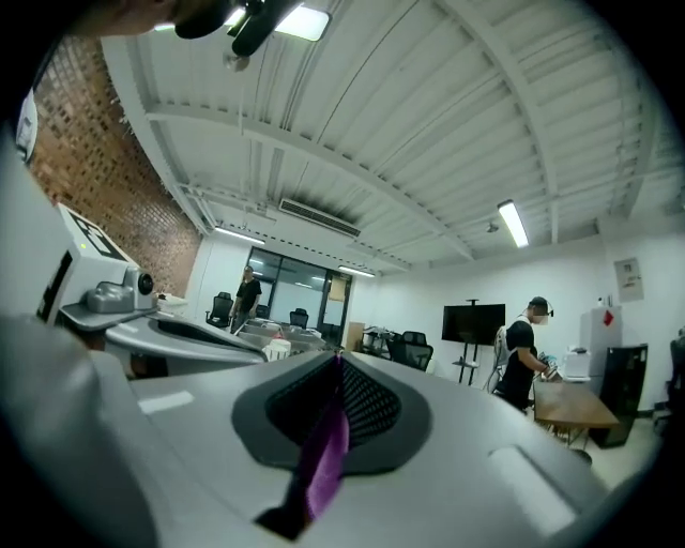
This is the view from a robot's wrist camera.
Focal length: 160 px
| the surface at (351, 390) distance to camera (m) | 0.09 |
